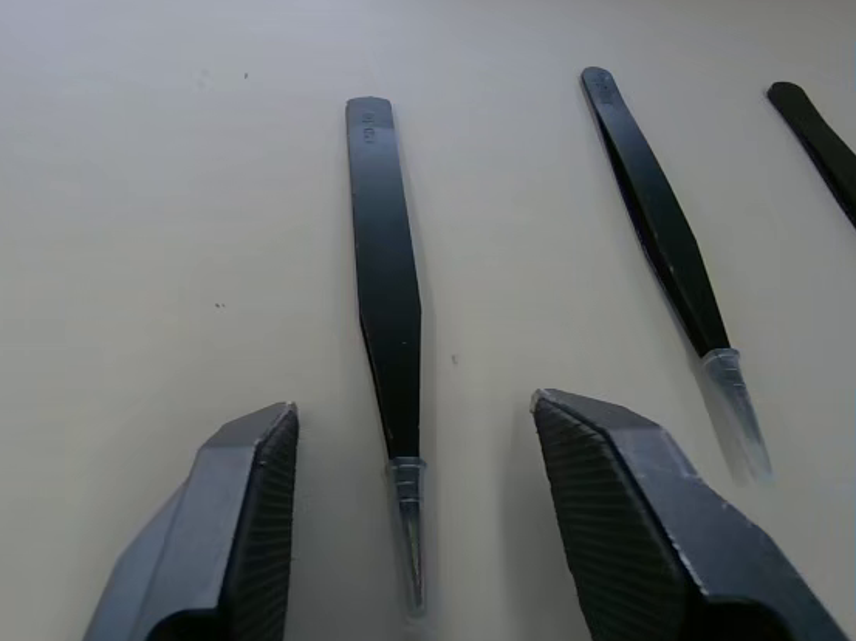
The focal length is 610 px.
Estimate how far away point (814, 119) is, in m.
0.158
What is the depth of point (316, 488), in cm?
9.6
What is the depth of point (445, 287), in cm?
11.9
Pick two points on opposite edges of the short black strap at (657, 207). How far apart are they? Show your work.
Physical span ~ 1.1 cm
Edge pixels: (632, 219), (676, 199)
Span in the image = sqrt((676 - 632)**2 + (219 - 199)**2) = 48 px
